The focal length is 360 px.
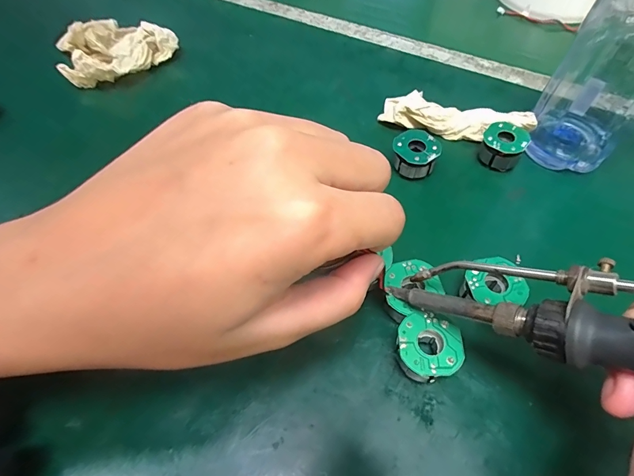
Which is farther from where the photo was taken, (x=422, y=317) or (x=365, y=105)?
(x=365, y=105)

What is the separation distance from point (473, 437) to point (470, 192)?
15.7cm

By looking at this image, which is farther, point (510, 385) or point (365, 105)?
point (365, 105)

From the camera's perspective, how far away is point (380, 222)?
0.107m

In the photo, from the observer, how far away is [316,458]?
0.526ft

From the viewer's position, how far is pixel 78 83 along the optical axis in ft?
1.065

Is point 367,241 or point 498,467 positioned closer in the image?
point 367,241

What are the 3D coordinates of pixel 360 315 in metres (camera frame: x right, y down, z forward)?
(0.025, 0.042, 0.194)

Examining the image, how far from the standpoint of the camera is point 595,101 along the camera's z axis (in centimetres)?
25.1

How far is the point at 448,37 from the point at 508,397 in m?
0.986

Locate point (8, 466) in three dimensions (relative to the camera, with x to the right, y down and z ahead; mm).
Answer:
(-116, 87, 147)

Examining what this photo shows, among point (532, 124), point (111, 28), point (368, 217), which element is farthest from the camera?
point (111, 28)

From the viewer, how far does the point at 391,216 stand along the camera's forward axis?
112mm

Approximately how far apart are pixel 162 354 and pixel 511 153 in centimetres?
23.9

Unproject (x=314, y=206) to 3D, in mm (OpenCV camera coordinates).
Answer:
(0, -8, 89)

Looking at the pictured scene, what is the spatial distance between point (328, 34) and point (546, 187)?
0.834ft

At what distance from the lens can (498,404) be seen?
0.544 feet

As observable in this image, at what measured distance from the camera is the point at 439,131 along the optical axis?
27.0 centimetres

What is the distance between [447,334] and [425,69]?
0.260 meters

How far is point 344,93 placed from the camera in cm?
31.4

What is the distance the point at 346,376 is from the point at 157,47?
0.328 metres

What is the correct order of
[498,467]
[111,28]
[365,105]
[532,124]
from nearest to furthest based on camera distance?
[498,467]
[532,124]
[365,105]
[111,28]

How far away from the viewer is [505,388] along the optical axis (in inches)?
6.72
